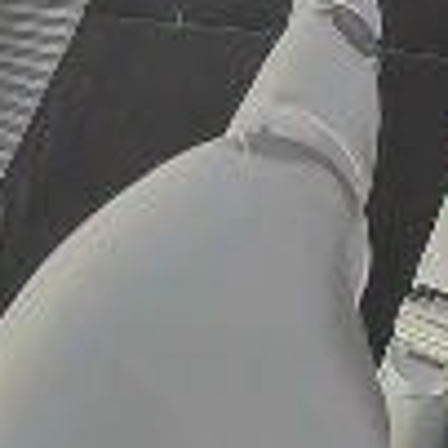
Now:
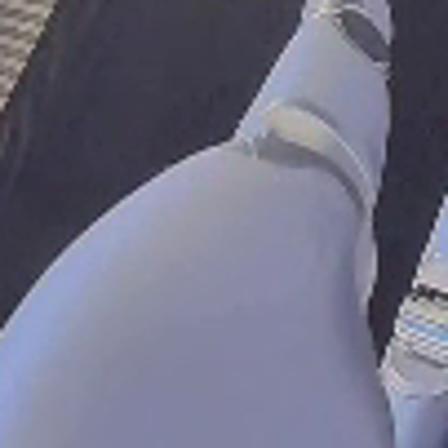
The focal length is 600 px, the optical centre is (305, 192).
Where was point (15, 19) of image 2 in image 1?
[13, 94]
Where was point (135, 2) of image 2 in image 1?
[129, 77]
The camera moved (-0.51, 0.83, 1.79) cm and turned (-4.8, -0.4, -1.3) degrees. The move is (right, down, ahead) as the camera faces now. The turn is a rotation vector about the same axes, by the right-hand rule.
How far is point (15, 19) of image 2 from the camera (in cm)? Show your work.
Match in image 1: (13, 94)
Lens distortion: too large to triangulate
Depth ≈ 121.9 cm
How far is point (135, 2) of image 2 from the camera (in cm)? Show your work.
Match in image 1: (129, 77)
Lens distortion: too large to triangulate
Depth ≈ 103.9 cm
